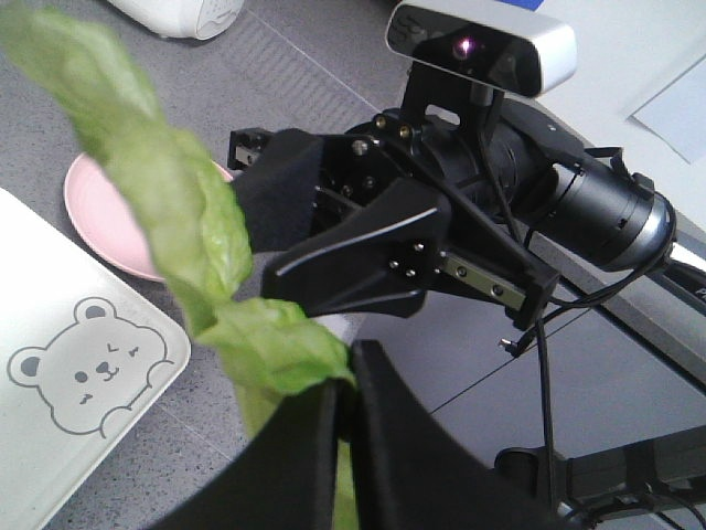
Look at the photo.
From the viewpoint of this photo, the spot at pixel (x=435, y=502) is 6.3 centimetres away.
The spot at pixel (x=588, y=99) and the spot at pixel (x=621, y=87) sit about 6.0 centimetres from each other.
The spot at pixel (x=324, y=421) and the spot at pixel (x=167, y=346) sit about 44.4 centimetres from each other.
The spot at pixel (x=588, y=99) is at a depth of 105.8 centimetres.
Measured point to point, the spot at pixel (x=584, y=114) and the spot at pixel (x=609, y=118) are 5.0 centimetres apart.
Of the spot at pixel (x=609, y=118) and the spot at pixel (x=324, y=421), the one farther from the camera is the spot at pixel (x=609, y=118).
The estimated depth of the spot at pixel (x=584, y=114) from the camera is 108.9 centimetres.
Checking the spot at pixel (x=621, y=87) against the spot at pixel (x=167, y=346), the one with less depth is the spot at pixel (x=167, y=346).
